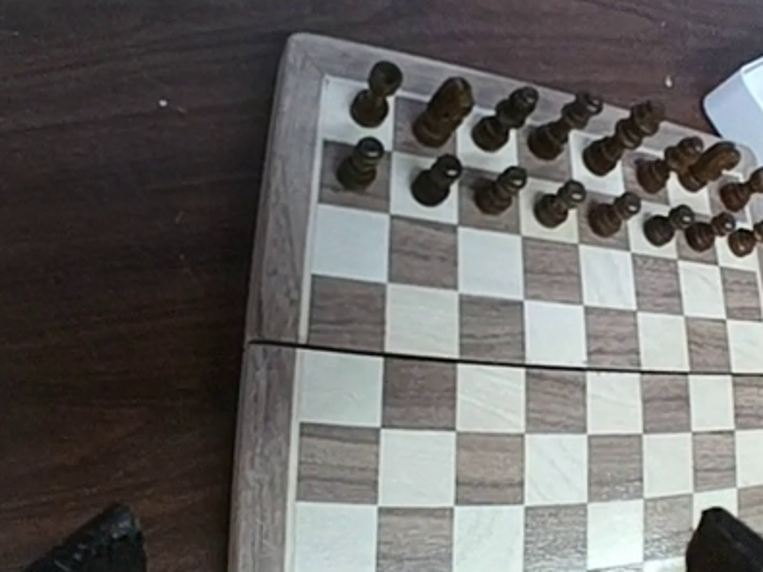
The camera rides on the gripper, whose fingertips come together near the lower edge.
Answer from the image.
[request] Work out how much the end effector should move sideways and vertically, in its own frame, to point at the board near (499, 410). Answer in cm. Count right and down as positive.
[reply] [3.3, 8.9]
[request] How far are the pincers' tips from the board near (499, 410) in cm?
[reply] 16.6
